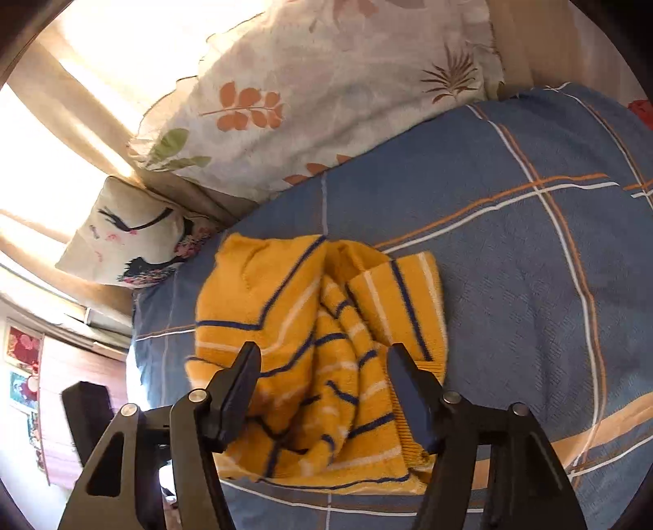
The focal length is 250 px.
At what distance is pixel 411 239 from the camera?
0.21 m

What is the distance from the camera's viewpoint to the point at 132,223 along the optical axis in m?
0.32

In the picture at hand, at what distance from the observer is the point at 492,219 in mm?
173

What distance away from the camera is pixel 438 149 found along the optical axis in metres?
0.23

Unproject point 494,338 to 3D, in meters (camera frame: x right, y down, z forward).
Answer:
(0.125, 0.043, 0.146)

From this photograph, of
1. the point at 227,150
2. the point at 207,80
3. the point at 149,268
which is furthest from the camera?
the point at 149,268

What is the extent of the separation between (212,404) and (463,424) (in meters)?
0.08

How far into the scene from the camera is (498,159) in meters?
0.18

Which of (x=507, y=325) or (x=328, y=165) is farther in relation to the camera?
(x=328, y=165)

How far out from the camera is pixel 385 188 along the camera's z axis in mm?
252

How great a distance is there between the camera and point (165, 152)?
253 millimetres

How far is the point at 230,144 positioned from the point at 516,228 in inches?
12.42

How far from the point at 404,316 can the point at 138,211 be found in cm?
40.5

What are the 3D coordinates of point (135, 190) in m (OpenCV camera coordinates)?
(-0.293, -0.140, 0.298)

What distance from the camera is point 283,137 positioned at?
0.26 meters

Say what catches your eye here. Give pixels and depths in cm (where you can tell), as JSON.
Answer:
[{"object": "bedspread", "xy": [531, 245], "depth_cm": 14.7}, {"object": "sweater", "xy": [318, 334]}]

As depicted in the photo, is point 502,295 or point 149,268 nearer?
point 502,295

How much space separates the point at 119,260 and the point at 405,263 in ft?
1.63
